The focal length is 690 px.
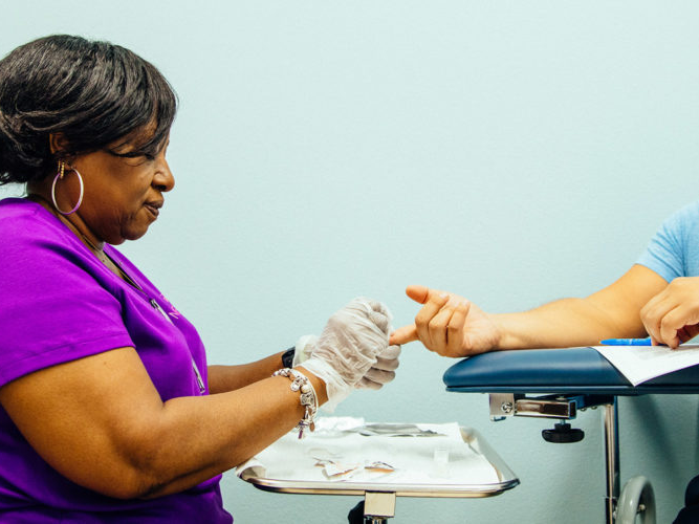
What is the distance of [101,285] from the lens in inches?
39.8

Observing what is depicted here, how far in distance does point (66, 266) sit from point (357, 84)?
0.96 m

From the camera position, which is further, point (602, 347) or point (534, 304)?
point (534, 304)

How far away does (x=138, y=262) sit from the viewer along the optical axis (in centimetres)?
172

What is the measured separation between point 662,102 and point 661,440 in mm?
817

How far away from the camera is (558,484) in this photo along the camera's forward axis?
163 cm

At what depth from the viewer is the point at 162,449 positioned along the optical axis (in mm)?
910

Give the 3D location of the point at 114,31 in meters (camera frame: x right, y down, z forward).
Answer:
(-0.58, -0.57, 1.77)

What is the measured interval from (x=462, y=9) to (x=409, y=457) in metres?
1.10

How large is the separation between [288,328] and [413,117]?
0.60 m

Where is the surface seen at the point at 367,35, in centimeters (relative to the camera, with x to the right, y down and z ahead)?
(5, -56, 170)

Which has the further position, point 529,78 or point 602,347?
point 529,78

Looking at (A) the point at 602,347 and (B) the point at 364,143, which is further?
(B) the point at 364,143

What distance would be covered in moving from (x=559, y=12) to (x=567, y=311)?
29.7 inches

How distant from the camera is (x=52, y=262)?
36.6 inches

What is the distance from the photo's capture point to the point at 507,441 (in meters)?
1.65

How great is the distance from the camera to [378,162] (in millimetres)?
1689

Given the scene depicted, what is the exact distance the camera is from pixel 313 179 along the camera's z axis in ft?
5.59

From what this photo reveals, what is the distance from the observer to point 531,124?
1.65 metres

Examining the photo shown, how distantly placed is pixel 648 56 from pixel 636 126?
172 mm

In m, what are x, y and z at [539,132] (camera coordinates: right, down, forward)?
(0.46, -0.31, 1.64)
